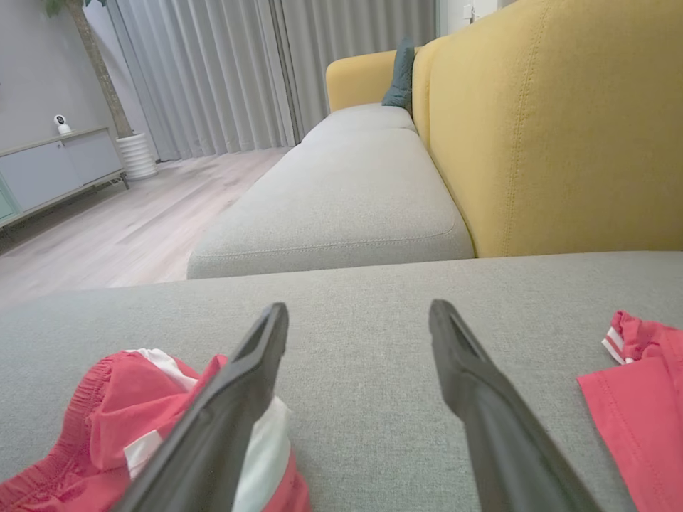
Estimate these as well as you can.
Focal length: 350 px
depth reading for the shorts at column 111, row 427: 21 centimetres.
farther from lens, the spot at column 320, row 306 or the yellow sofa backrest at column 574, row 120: The yellow sofa backrest at column 574, row 120.
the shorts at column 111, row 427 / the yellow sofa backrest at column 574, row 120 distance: 58 centimetres.
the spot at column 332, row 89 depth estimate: 279 centimetres.
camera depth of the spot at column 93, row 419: 22 centimetres.
